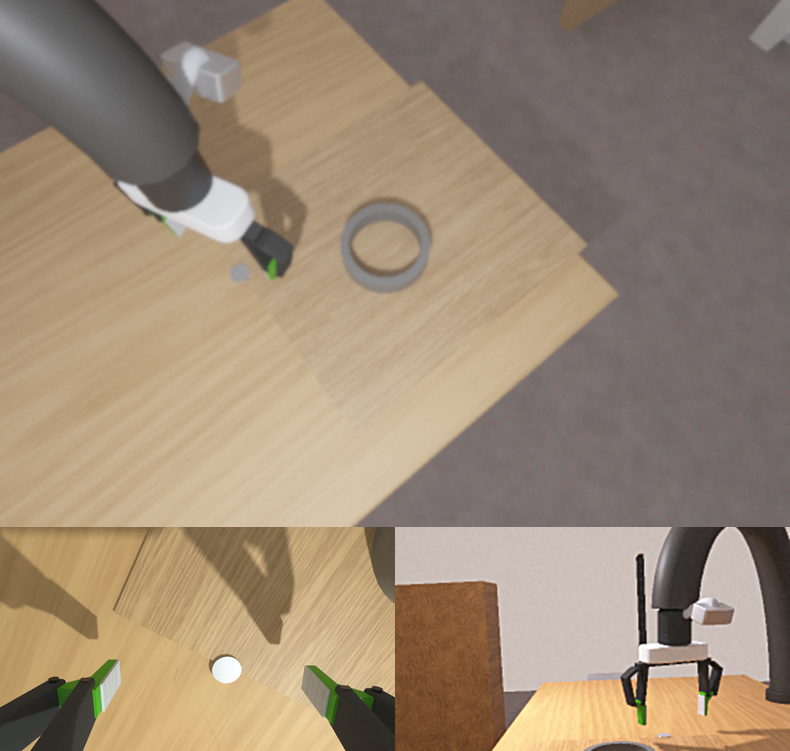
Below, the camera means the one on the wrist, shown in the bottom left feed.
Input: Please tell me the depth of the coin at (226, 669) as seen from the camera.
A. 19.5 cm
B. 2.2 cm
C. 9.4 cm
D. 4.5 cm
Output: A
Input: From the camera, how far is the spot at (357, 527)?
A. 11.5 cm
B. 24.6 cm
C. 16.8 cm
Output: C
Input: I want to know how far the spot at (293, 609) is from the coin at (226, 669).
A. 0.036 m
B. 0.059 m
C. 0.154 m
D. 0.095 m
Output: B
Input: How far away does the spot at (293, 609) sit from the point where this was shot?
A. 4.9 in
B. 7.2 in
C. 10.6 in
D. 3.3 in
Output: B
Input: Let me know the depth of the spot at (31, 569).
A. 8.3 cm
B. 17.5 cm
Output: B
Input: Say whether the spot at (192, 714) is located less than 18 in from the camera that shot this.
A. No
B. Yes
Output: B
